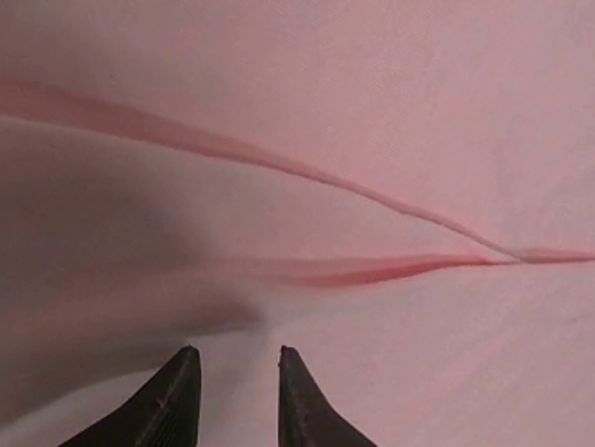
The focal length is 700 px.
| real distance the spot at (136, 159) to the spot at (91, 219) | 1.4 cm |
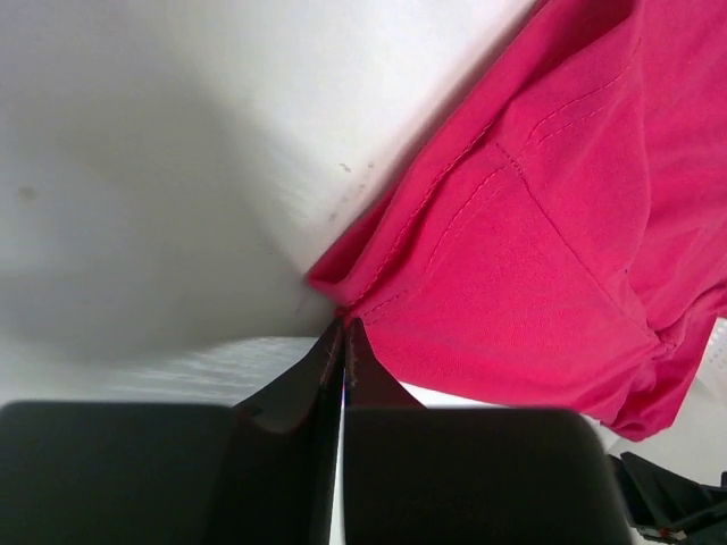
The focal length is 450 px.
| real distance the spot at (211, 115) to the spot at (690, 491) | 63.1 cm |
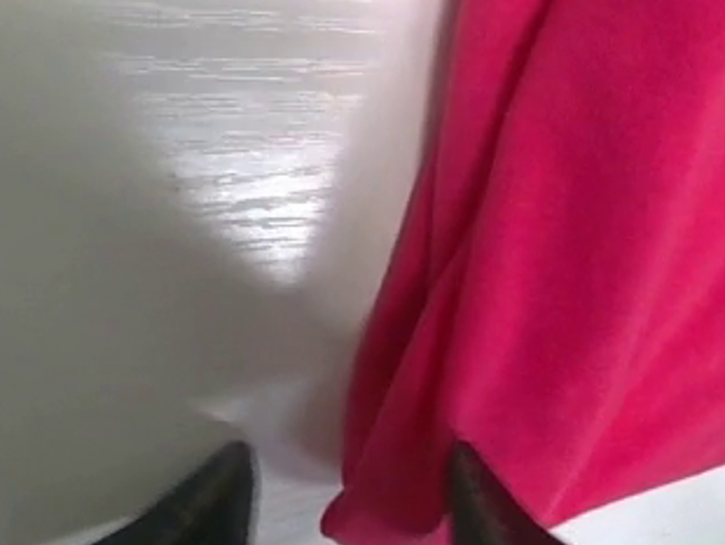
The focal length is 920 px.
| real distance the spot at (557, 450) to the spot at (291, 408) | 4.6 cm |
